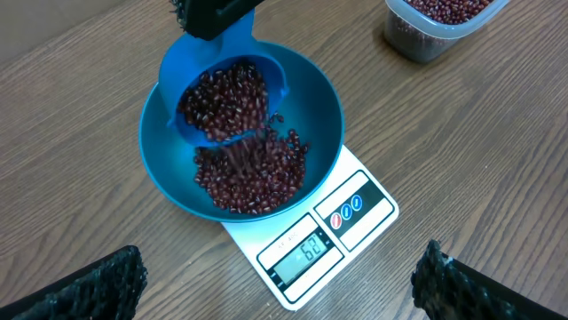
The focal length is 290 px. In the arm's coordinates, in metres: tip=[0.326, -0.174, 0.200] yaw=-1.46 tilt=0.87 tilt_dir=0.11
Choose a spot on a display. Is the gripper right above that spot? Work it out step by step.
Display: at (305, 253)
Going straight down, the gripper lands at: (283, 278)
Gap right in the picture: about 0.022 m
Gap up in the picture: about 0.023 m
Picture right, in the arm's axes = (cos(yaw), sin(yaw)) = (cos(-1.46), sin(-1.46)) = (0.111, -0.994)
Picture up, in the arm's axes = (-sin(yaw), cos(yaw)) = (0.994, 0.111)
Move = gap right * picture right + gap up * picture up = 0.022 * (0.111, -0.994) + 0.023 * (0.994, 0.111) = (0.025, -0.019) m
New position = tip + move = (0.326, -0.174) + (0.025, -0.019) = (0.351, -0.193) m
Length of the move = sqrt(0.025^2 + (-0.019)^2) = 0.031 m
Lined up (within 0.02 m)? 0.031 >= 0.02, so no
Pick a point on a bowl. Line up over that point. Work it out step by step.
Bowl: at (310, 106)
Going straight down, the gripper lands at: (283, 278)
Gap right in the picture: about 0.025 m
Gap up in the picture: about 0.156 m
Picture right, in the arm's axes = (cos(yaw), sin(yaw)) = (cos(-1.46), sin(-1.46)) = (0.111, -0.994)
Picture up, in the arm's axes = (-sin(yaw), cos(yaw)) = (0.994, 0.111)
Move = gap right * picture right + gap up * picture up = 0.025 * (0.111, -0.994) + 0.156 * (0.994, 0.111) = (0.158, -0.008) m
New position = tip + move = (0.326, -0.174) + (0.158, -0.008) = (0.484, -0.182) m
Length of the move = sqrt(0.158^2 + (-0.008)^2) = 0.158 m
Lined up before moving (within 0.02 m)? 0.158 >= 0.02, so no
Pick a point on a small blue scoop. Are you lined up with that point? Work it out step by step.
Small blue scoop: at (232, 40)
Going straight down, the gripper lands at: (283, 278)
Gap right in the picture: about -0.028 m
Gap up in the picture: about 0.113 m
Picture right, in the arm's axes = (cos(yaw), sin(yaw)) = (cos(-1.46), sin(-1.46)) = (0.111, -0.994)
Picture up, in the arm's axes = (-sin(yaw), cos(yaw)) = (0.994, 0.111)
Move = gap right * picture right + gap up * picture up = -0.028 * (0.111, -0.994) + 0.113 * (0.994, 0.111) = (0.109, 0.040) m
New position = tip + move = (0.326, -0.174) + (0.109, 0.040) = (0.435, -0.134) m
Length of the move = sqrt(0.109^2 + 0.040^2) = 0.116 m
Lined up (within 0.02 m)? 0.116 >= 0.02, so no
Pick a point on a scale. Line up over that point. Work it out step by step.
Scale: at (356, 209)
Going straight down, the gripper lands at: (283, 278)
Gap right in the picture: about 0.074 m
Gap up in the picture: about 0.066 m
Picture right, in the arm's axes = (cos(yaw), sin(yaw)) = (cos(-1.46), sin(-1.46)) = (0.111, -0.994)
Picture up, in the arm's axes = (-sin(yaw), cos(yaw)) = (0.994, 0.111)
Move = gap right * picture right + gap up * picture up = 0.074 * (0.111, -0.994) + 0.066 * (0.994, 0.111) = (0.074, -0.066) m
New position = tip + move = (0.326, -0.174) + (0.074, -0.066) = (0.400, -0.240) m
Length of the move = sqrt(0.074^2 + (-0.066)^2) = 0.099 m
Lined up before moving (within 0.02 m)? 0.099 >= 0.02, so no
